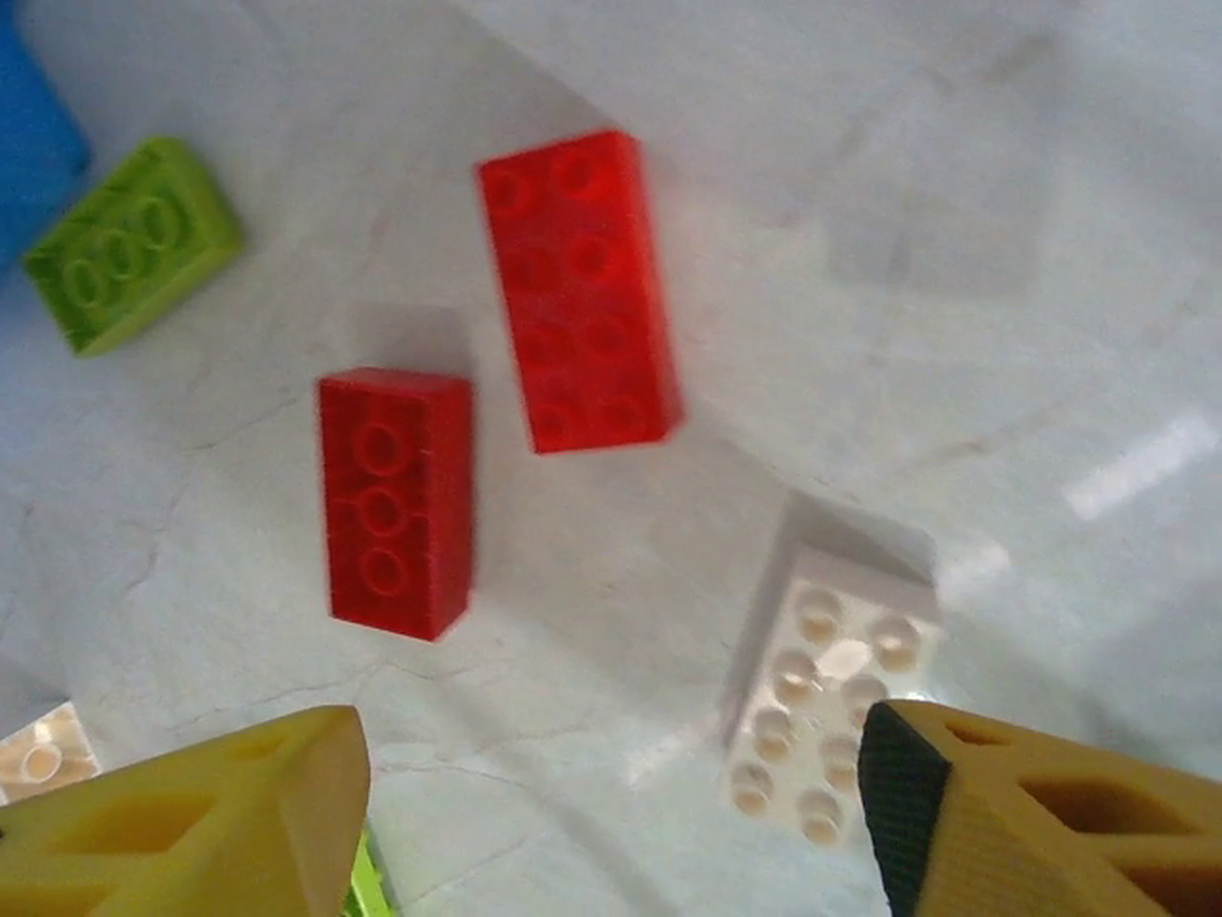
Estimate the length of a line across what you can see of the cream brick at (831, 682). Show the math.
Real size ≈ 6.3 cm
Opposite edges: (776, 823), (876, 571)
Size in pixels = √((876 - 776)² + (823 - 571)²) = 271 px
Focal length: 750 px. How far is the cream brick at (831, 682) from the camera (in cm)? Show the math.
Depth = focal length × real size / size in pixels = 750 × 6.3 / 271 = 17.4 cm
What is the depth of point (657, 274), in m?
0.165
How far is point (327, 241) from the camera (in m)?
0.192
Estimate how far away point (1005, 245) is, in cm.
14.6
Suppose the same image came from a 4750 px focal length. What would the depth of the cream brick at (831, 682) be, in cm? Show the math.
Depth = focal length × real size / size in pixels = 4750 × 6.3 / 271 = 110.4 cm
